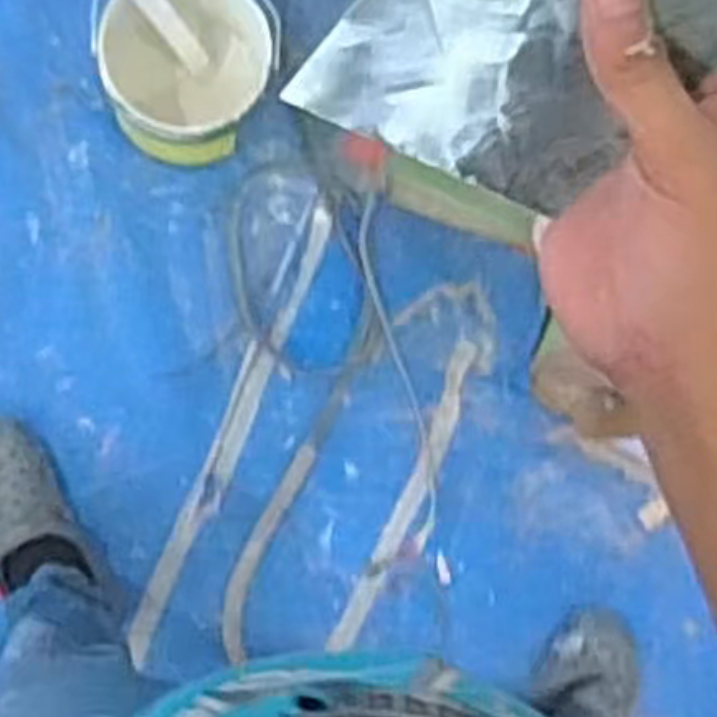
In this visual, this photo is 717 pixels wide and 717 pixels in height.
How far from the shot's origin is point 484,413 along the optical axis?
147.3 centimetres

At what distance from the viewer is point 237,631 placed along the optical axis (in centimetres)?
143.6

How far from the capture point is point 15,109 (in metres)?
1.442

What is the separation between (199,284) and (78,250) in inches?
5.55

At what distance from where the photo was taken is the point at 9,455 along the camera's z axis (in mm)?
1370

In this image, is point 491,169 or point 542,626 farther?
point 542,626

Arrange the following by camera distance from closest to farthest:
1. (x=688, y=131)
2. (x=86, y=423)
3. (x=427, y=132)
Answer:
1. (x=688, y=131)
2. (x=427, y=132)
3. (x=86, y=423)

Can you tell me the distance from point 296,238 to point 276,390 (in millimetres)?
177

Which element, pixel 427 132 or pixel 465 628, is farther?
pixel 465 628

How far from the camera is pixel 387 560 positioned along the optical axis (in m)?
1.463

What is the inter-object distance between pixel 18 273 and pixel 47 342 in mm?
85

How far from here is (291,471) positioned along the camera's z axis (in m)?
1.464

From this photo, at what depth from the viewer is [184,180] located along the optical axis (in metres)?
1.456

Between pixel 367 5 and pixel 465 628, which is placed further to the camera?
pixel 465 628

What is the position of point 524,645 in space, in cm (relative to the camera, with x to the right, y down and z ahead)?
(19.4, 33.5, 148.6)

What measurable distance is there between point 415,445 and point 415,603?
0.597 ft

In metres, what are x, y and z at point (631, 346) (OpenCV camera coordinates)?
(0.085, -0.004, 0.393)

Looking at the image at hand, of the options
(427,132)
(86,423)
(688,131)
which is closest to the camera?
(688,131)

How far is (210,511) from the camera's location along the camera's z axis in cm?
145.0

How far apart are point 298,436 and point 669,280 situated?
43.69 inches

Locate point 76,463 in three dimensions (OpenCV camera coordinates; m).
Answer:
(-0.316, 0.117, 1.429)

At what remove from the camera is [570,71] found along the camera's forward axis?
388mm

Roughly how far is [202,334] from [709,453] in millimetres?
1106
